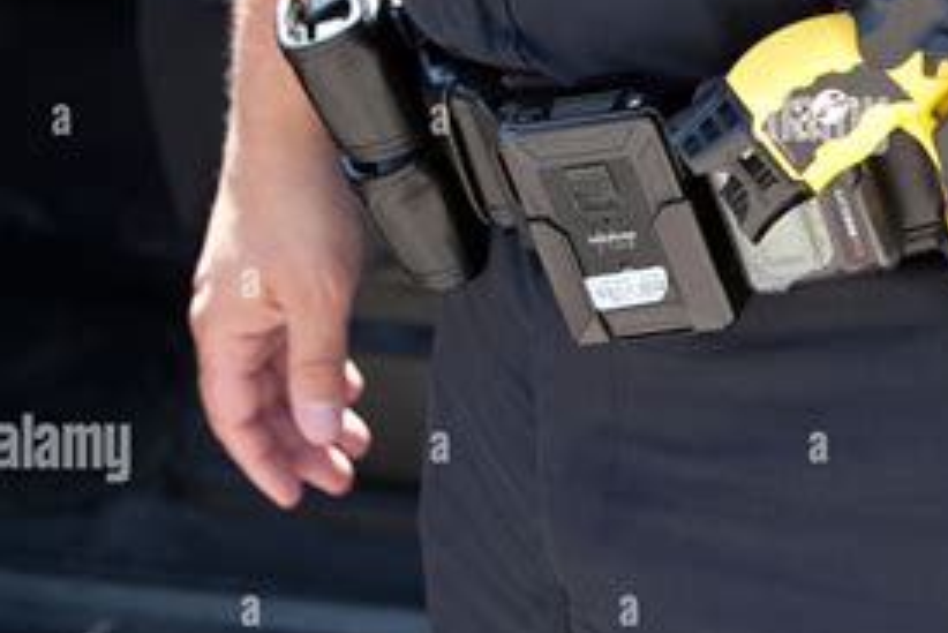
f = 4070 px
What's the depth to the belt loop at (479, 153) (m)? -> 1.671 meters.
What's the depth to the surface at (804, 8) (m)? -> 1.571 meters.
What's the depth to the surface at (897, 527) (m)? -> 1.595 meters.
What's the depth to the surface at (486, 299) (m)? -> 1.738 meters.
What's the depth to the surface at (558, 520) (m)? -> 1.657 meters.
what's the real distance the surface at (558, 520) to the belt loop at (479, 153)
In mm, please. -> 154 millimeters.
